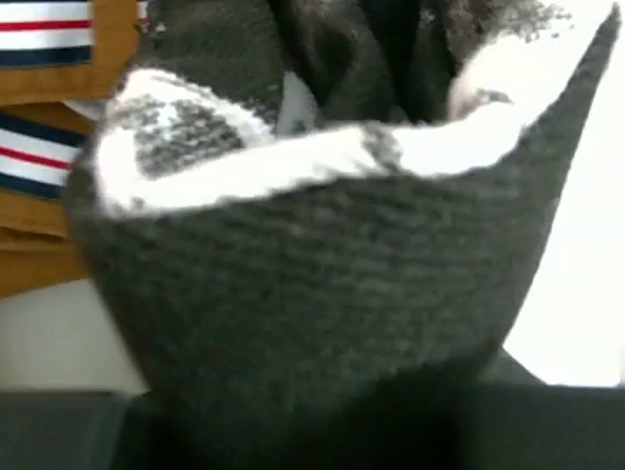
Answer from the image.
Q: Estimate how far from the lens the point at 187,302 is. Give it in millimeters.
A: About 54 millimetres.
Q: I'm trying to tell which is farther from the camera, the point at 58,134 or the point at 303,274.
A: The point at 58,134.
Q: Verify: the point at 79,47 has smaller depth from the camera than the point at 557,397. (Y/N)
A: N.
Q: Would you say the point at 559,319 lies more than 200 millimetres from where the camera is? (Y/N)
A: Y.
Q: How far is the point at 570,214 from the point at 303,274 in millimeters?
A: About 405 millimetres.
Q: What is the depth value of the point at 570,214 in millimeters?
A: About 422 millimetres.
